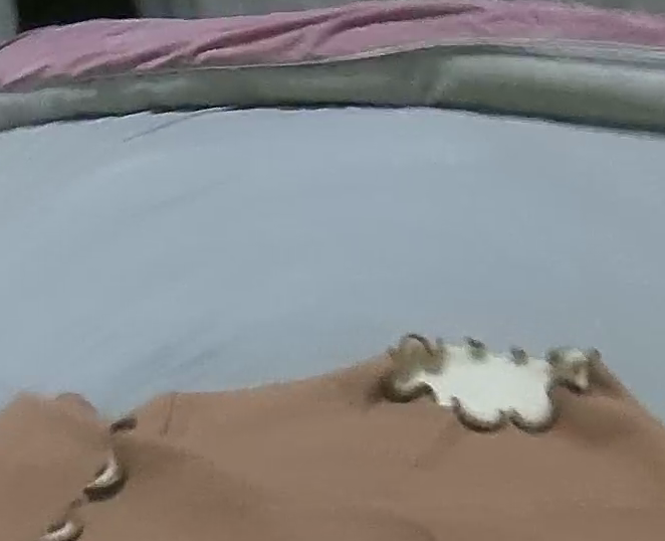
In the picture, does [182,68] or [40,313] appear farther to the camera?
[182,68]

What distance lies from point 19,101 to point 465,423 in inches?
39.06

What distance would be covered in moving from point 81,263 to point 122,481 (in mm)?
316

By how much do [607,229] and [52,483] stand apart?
0.430 meters

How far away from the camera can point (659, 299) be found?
429mm

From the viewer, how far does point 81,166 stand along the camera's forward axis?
0.801 metres

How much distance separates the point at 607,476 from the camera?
27.6cm

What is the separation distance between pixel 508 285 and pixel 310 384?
0.170 meters

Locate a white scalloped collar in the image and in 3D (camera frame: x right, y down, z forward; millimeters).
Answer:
[496,385], at (75, 49, 328)

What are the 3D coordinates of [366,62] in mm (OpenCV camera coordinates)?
(48, -258, 898)

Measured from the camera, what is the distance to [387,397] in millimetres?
327

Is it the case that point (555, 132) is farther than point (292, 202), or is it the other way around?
point (555, 132)

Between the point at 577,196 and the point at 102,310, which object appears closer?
the point at 102,310

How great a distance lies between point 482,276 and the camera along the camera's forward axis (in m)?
0.464

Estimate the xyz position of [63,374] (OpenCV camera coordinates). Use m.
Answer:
(-0.146, 0.054, 0.384)

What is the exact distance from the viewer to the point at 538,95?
2.710 feet

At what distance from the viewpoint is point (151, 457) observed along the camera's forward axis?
0.819ft

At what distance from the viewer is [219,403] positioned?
12.98 inches
